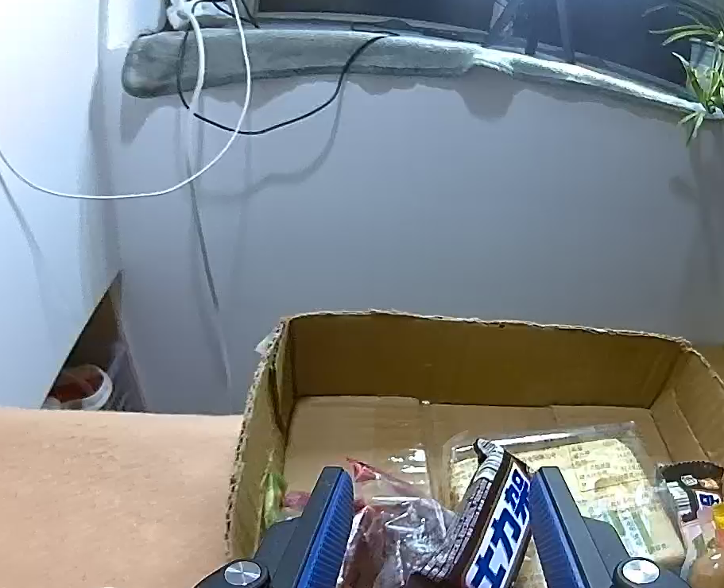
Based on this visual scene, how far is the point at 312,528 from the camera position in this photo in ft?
0.298

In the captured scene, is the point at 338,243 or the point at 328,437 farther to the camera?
the point at 338,243

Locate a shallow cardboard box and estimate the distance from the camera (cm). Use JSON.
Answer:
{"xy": [483, 334], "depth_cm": 26.7}

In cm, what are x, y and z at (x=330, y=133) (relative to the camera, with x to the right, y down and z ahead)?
(-4.4, -19.9, 58.7)

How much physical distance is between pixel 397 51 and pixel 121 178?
390 mm

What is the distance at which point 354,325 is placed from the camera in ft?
0.866

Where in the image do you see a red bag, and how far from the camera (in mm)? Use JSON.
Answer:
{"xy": [388, 541], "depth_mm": 156}

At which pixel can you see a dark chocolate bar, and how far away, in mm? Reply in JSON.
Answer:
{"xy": [499, 541], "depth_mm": 146}

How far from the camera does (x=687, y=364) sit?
259mm

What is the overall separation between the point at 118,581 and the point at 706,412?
1.121 feet

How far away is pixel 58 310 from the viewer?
1.596 ft

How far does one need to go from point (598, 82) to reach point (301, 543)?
0.644 meters

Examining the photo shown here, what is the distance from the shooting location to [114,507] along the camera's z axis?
0.219 m

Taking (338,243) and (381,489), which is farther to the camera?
(338,243)

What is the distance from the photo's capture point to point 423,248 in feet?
2.200

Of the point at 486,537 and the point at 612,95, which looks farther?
the point at 612,95

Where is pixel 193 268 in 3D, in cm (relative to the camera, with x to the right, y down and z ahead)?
(-24.4, -4.0, 67.7)

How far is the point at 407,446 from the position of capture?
0.856 ft

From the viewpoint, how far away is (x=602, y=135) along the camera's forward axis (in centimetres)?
58.2

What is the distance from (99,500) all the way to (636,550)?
0.890ft
